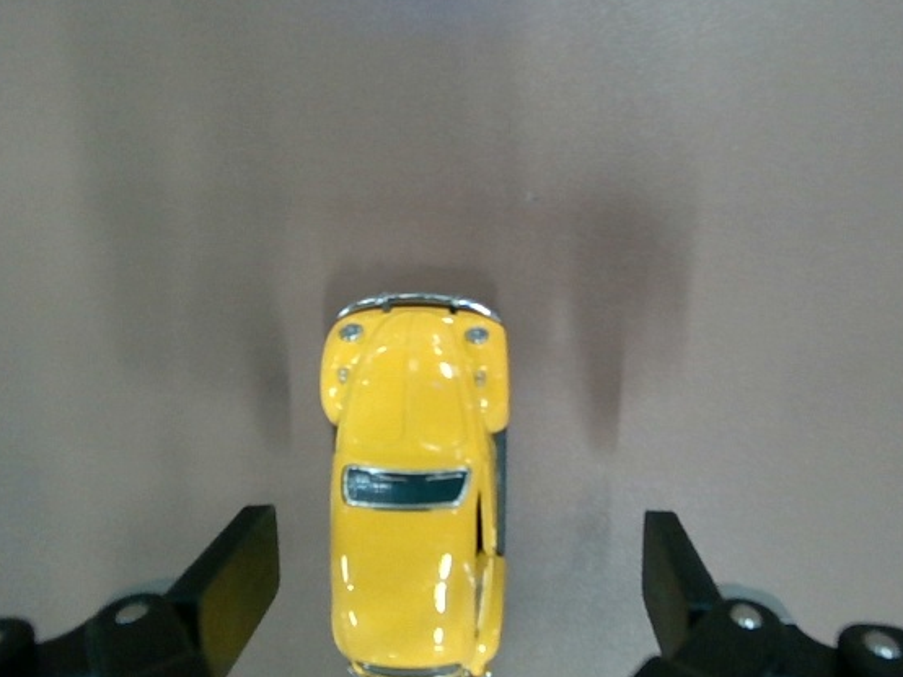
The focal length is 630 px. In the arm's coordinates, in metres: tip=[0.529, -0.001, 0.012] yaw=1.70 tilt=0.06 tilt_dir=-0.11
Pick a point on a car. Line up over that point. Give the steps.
Car: at (414, 390)
Where the gripper would land: (466, 524)
Error right in the picture ~ -0.010 m
Error up in the picture ~ 0.040 m
Picture right, in the arm's axes = (cos(yaw), sin(yaw)) = (cos(1.70), sin(1.70)) = (-0.129, 0.992)
Picture up, in the arm's axes = (-sin(yaw), cos(yaw)) = (-0.992, -0.129)
Move = error right * picture right + error up * picture up = -0.010 * (-0.129, 0.992) + 0.040 * (-0.992, -0.129) = (-0.038, -0.015) m
Target = tip + move = (0.529, -0.001) + (-0.038, -0.015) = (0.491, -0.016) m
Distance to move = sqrt((-0.038)**2 + (-0.015)**2) = 0.041 m
Already lined up (within 0.02 m)? 0.041 >= 0.02, so no
